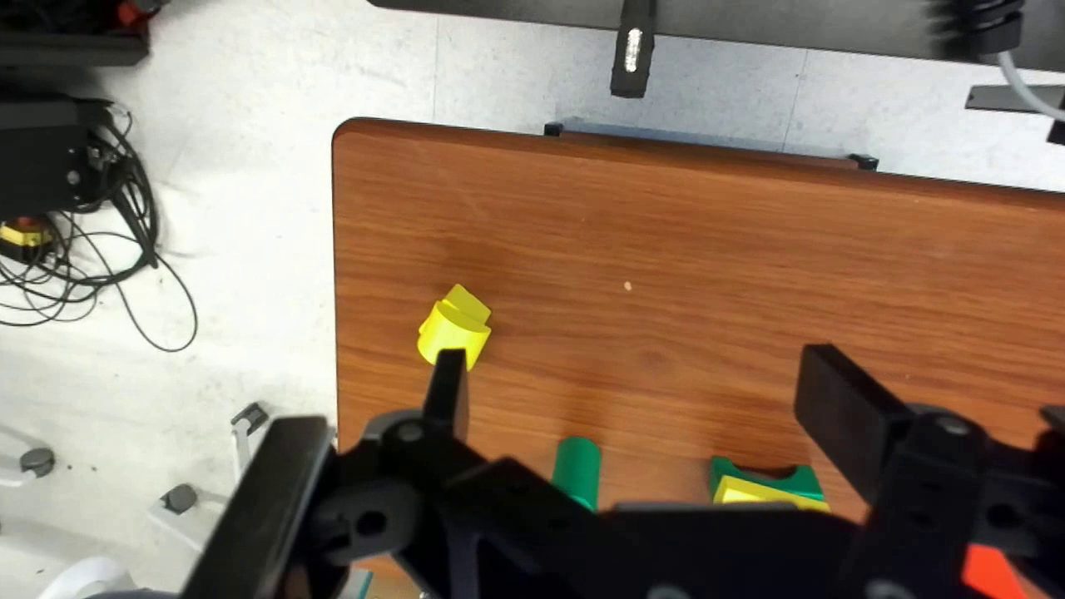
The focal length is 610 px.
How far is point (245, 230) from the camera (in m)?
1.234
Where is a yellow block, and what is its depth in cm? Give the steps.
Position in the image: (453, 329)
Endpoints: (429, 314), (483, 347)
Span in the image = sqrt((483 - 429)^2 + (347 - 314)^2) = 63 px
Actual span: about 3.6 cm
Distance = focal length * actual span / span in the image = 610 * 3.6 / 63 = 34.9 cm
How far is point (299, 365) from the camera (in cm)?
132.1
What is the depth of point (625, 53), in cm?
28.0
